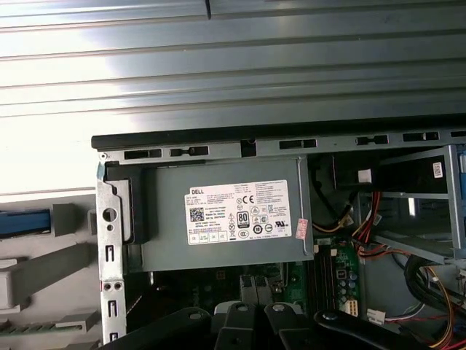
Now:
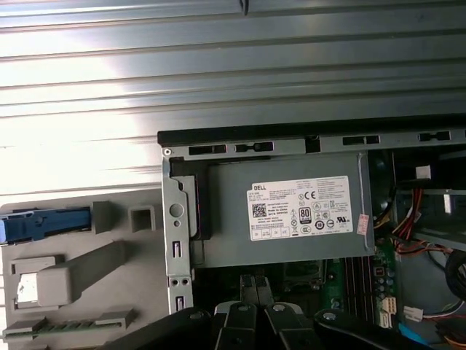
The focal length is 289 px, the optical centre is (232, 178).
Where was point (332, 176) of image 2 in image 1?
[270, 180]
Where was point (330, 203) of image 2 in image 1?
[268, 208]
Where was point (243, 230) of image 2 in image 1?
[181, 234]
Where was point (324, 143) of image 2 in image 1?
[260, 147]
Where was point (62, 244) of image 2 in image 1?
[25, 246]
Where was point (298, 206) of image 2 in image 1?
[236, 210]
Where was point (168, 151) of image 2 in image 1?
[104, 155]
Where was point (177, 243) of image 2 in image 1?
[110, 247]
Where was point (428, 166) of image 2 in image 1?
[369, 170]
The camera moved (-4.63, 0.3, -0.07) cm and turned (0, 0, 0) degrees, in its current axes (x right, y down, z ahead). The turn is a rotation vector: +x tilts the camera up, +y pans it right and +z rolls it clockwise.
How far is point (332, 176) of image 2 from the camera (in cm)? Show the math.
In image 1: (270, 180)
Lens distortion: small
Without the rotation = (270, 180) rotated by (0, 0, 0) degrees = (270, 180)
Shift in x = 270 - 332 = -62 px
Pixels from centre = 270 - 232 = 38 px
Depth = (focal length * move right - pixels from centre * move ahead) / shift = (289 * (-4.63) - 38 * (-0.07)) / (-62) = (-1338.07 - (-2.66)) / (-62) = -1335.41 / (-62) = 21.5 cm
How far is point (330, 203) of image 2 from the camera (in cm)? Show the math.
In image 1: (268, 208)
Lens distortion: small
Without the rotation = (268, 208) rotated by (0, 0, 0) degrees = (268, 208)
Shift in x = 268 - 330 = -62 px
Pixels from centre = 268 - 232 = 36 px
Depth = (focal length * move right - pixels from centre * move ahead) / shift = (289 * (-4.63) - 36 * (-0.07)) / (-62) = (-1338.07 - (-2.52)) / (-62) = -1335.55 / (-62) = 21.5 cm
